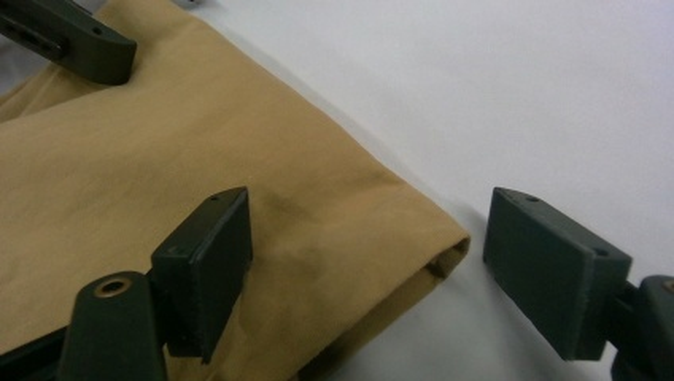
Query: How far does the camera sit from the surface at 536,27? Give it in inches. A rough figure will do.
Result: 5
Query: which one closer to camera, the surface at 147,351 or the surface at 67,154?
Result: surface at 147,351
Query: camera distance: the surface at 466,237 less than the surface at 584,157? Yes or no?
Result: Yes
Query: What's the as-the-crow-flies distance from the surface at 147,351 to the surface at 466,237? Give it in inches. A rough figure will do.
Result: 3
